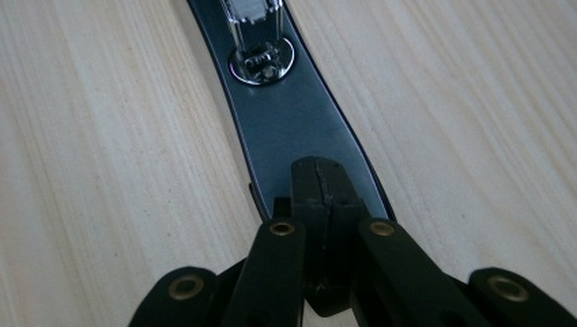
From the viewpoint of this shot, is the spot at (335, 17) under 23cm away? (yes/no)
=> yes
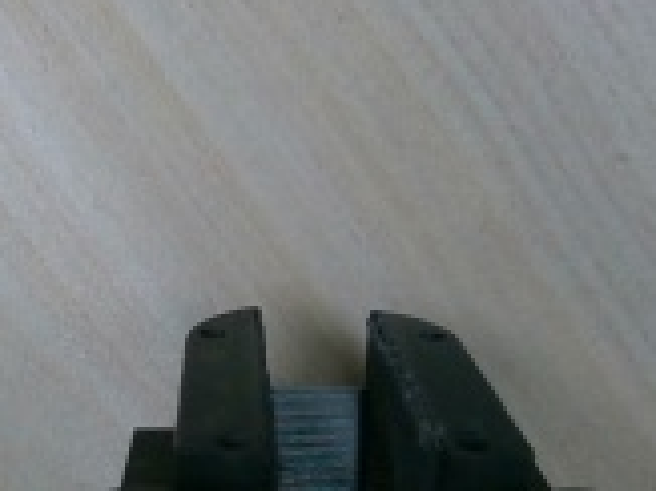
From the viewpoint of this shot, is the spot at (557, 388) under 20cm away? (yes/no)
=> yes
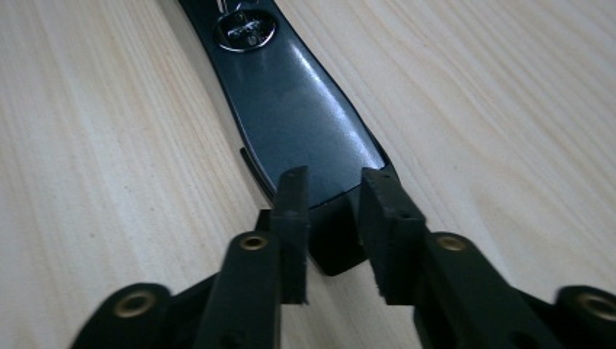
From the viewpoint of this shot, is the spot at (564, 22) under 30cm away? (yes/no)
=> yes
